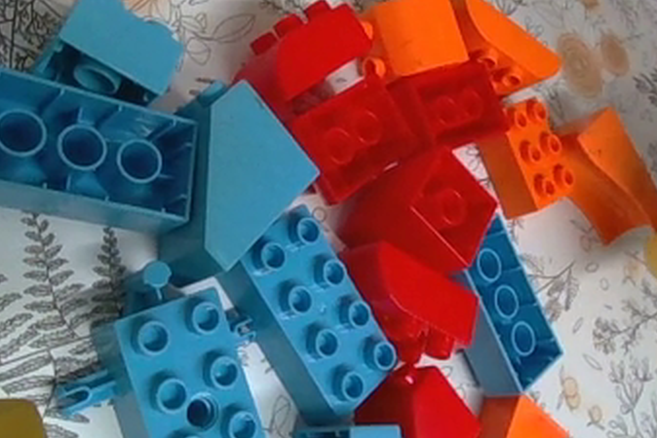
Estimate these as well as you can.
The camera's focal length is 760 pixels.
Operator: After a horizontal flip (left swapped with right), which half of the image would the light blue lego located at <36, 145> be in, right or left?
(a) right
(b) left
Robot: (a)
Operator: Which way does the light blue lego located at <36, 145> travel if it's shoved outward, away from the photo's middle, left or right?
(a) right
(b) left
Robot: (b)
